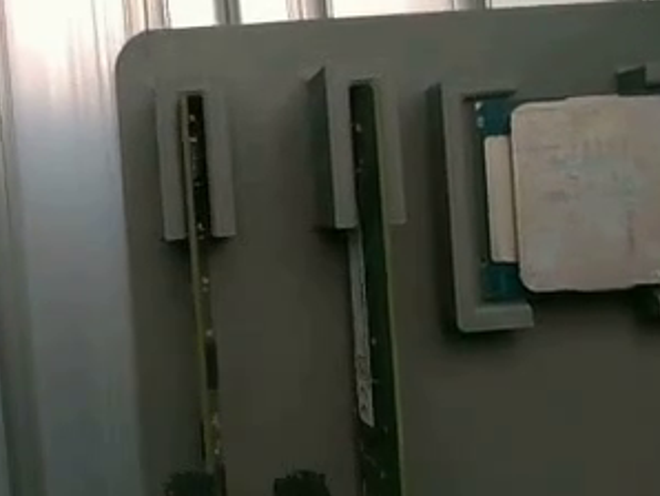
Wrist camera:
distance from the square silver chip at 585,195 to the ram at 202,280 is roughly 8.8 centimetres
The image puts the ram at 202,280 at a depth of 19.2 centimetres.
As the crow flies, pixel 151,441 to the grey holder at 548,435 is 9.5 centimetres.
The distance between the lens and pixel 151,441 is 20.6 centimetres.
